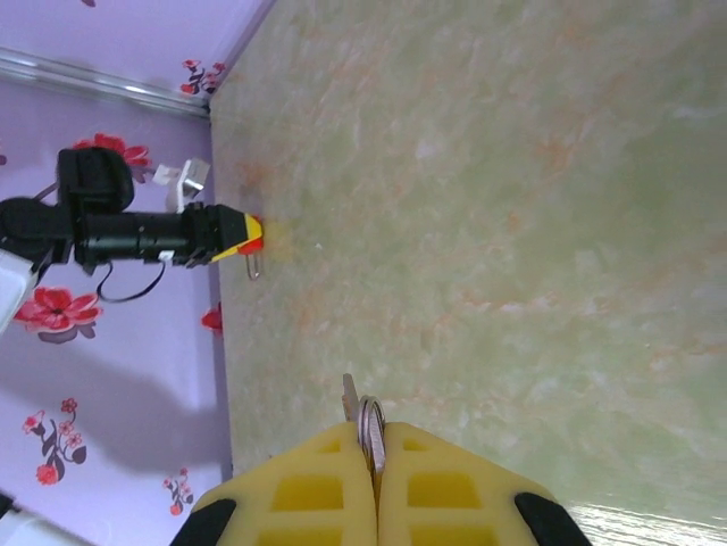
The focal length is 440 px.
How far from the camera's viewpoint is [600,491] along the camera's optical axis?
0.25 metres

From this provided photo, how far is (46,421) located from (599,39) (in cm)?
79.0

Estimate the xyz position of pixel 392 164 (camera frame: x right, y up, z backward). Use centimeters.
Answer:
(2.3, 9.7, -39.3)

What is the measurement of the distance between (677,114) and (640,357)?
126 millimetres

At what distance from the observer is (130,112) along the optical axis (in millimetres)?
783

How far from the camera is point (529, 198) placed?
0.940 ft

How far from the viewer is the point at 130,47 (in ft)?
2.26

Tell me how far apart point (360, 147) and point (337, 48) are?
121mm

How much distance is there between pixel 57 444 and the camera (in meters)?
0.64

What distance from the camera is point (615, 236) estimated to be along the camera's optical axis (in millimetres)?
244

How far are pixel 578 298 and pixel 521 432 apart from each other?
0.10 m

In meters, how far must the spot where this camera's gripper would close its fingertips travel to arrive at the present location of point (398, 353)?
0.29

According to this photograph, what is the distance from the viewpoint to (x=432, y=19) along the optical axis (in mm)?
357

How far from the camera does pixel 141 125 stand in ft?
2.60

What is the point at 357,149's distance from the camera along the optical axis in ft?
1.43

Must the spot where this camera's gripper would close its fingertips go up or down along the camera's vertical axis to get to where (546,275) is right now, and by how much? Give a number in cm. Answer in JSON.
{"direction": "up", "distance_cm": 3.5}

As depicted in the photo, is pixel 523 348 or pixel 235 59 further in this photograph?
pixel 235 59

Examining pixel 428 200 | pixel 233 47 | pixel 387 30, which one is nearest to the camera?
pixel 428 200

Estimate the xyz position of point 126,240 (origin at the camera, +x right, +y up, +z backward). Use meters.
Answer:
(-0.260, 0.036, -0.476)

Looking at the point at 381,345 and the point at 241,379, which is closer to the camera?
the point at 381,345

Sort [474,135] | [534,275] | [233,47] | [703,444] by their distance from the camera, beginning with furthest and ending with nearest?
1. [233,47]
2. [474,135]
3. [534,275]
4. [703,444]

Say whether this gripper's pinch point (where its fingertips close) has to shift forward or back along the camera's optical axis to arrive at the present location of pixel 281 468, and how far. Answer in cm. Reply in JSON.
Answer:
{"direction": "back", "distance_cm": 2.0}

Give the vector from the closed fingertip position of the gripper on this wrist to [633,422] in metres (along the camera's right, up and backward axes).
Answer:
(0.142, -0.043, -0.143)

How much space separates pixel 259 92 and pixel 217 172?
7.12 inches

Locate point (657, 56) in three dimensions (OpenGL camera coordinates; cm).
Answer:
(15.2, 11.4, -22.9)

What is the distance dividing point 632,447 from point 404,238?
0.720 feet

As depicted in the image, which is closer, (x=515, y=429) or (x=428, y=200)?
(x=515, y=429)
